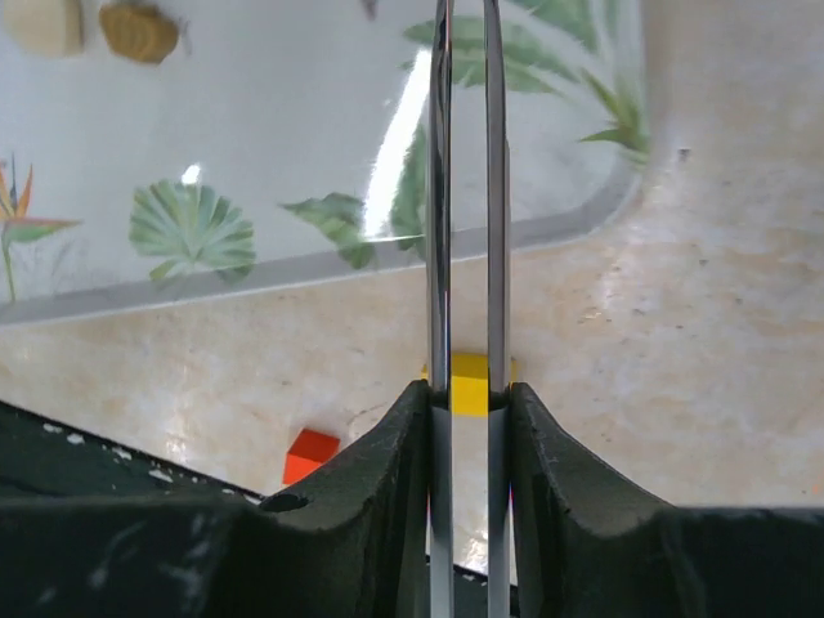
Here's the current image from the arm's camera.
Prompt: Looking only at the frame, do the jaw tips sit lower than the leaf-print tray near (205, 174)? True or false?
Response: True

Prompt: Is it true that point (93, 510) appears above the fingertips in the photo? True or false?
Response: False

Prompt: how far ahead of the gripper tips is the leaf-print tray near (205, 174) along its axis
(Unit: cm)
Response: About 15.6 centimeters

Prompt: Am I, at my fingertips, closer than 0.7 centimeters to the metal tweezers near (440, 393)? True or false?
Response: False

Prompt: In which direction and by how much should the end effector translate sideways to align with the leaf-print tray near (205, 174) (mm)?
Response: Left: 140 millimeters

